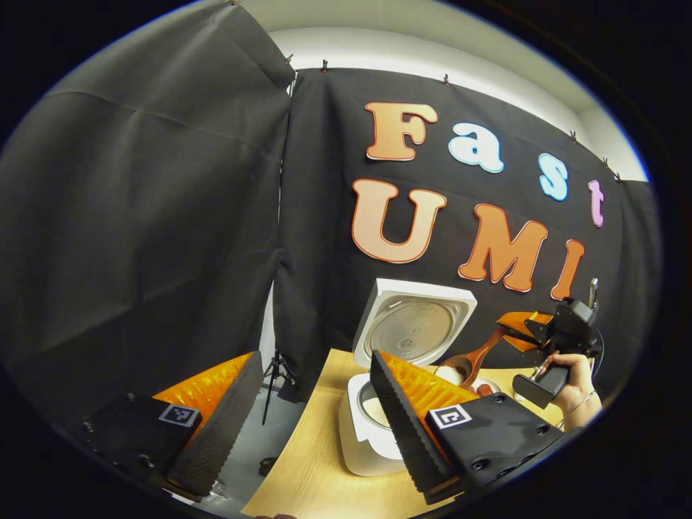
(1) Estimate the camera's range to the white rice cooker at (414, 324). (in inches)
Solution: 17.6 inches.
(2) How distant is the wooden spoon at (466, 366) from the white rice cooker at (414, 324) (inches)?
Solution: Straight line: 6.1 inches.
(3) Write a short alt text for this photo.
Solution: Wide-angle view from a gripper with orange and black jaws, facing an open white cooker on a wooden table in front of a black curtain with large letters.
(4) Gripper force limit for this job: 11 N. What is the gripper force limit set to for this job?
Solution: 11 N
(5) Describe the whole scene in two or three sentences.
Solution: A fisheye camera looks past two orange and black gripper jaws towards a light wooden table with an open white cooker on it. On the right, a person's hand holds another black and orange gripper near a brown spoon. Black curtains cover the walls behind, with large colourful letters attached to them.
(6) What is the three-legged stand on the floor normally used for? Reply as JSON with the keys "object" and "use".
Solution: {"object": "tripod", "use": "holding a camera or other equipment steady"}
